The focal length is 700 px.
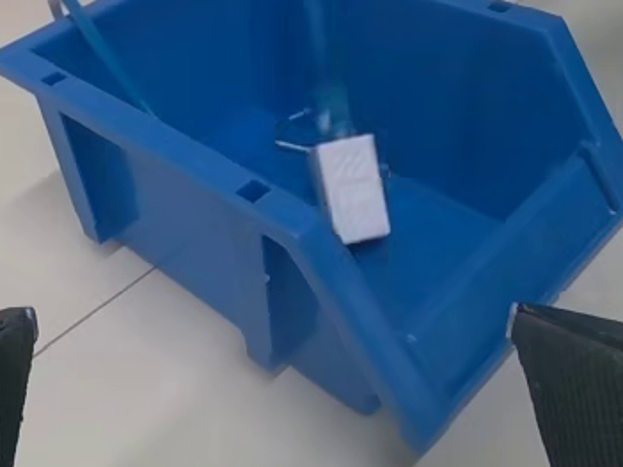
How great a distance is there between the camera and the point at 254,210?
0.176m

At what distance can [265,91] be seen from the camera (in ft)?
1.075

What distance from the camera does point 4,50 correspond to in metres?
0.244

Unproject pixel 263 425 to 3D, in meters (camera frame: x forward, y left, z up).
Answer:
(0.228, 0.016, -0.063)

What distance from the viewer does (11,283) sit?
0.280 metres

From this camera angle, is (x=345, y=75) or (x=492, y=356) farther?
(x=345, y=75)

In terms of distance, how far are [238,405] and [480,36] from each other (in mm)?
147

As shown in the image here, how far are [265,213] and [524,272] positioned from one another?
0.084 metres

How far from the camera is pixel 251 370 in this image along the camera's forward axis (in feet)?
0.805

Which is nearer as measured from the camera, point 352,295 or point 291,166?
point 352,295

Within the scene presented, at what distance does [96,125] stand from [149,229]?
57 millimetres

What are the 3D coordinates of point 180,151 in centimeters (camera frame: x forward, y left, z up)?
(19.6, 3.7, 2.3)

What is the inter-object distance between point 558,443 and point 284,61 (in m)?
0.246

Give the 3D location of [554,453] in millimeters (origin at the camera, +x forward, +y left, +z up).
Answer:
(94, -31, -29)

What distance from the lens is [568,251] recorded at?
8.89 inches

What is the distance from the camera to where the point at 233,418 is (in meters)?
0.230

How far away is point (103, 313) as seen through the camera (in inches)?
10.46

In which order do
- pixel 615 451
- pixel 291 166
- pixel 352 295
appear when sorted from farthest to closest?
pixel 291 166 > pixel 352 295 > pixel 615 451

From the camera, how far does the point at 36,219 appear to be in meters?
0.307

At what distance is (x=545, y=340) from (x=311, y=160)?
0.168 metres

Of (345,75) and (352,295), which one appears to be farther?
(345,75)

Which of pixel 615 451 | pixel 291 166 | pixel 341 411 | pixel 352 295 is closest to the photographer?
pixel 615 451

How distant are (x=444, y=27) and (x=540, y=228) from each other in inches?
3.20
